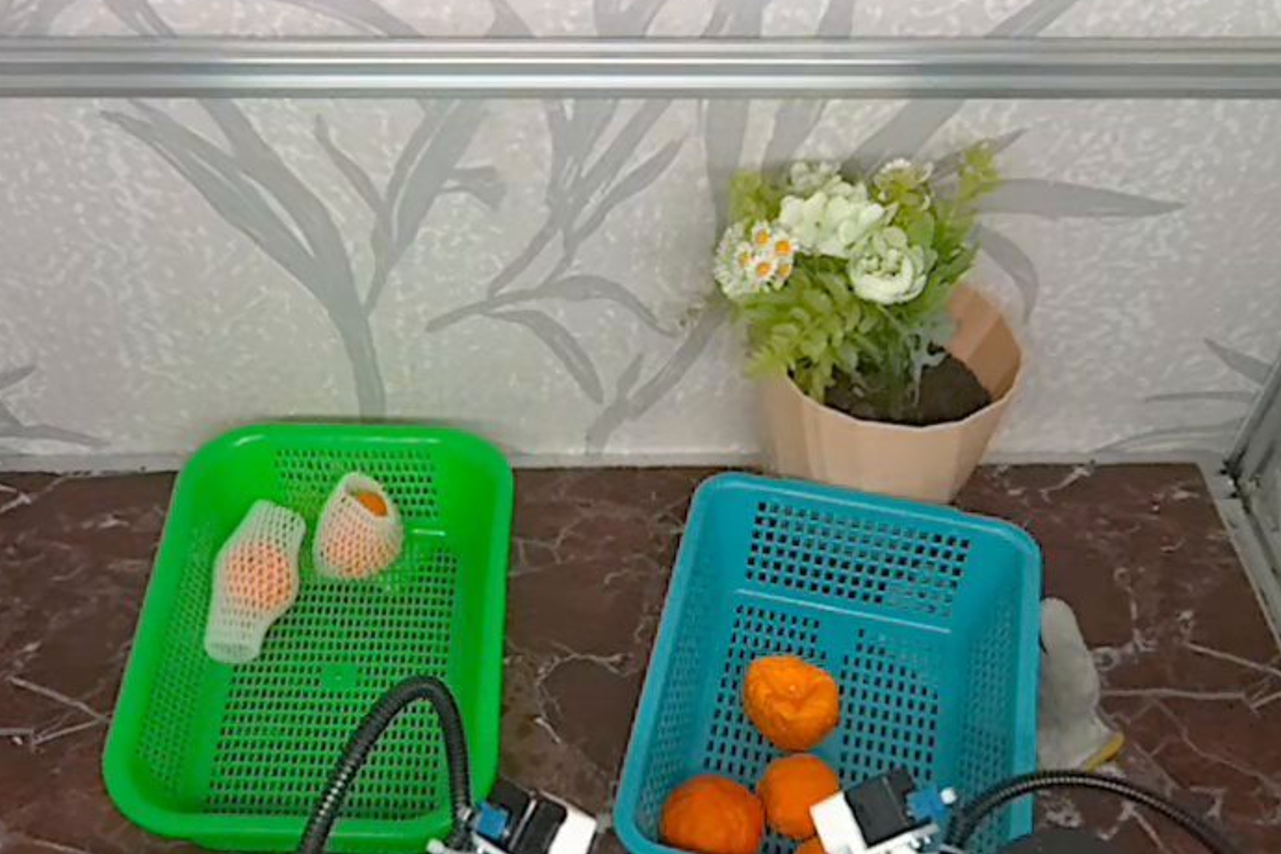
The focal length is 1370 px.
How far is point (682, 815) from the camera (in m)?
0.94
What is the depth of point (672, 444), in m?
1.26
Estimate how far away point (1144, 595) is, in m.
1.14
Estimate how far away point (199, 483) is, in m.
1.09
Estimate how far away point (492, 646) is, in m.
0.98
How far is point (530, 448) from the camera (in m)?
1.26
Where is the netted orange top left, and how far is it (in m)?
(258, 561), 1.069 m
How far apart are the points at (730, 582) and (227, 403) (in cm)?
47.7
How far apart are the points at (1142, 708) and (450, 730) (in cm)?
67.5
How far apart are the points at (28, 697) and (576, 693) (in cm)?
43.1
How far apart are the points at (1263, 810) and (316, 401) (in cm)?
83.4
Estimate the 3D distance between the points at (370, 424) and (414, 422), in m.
0.04
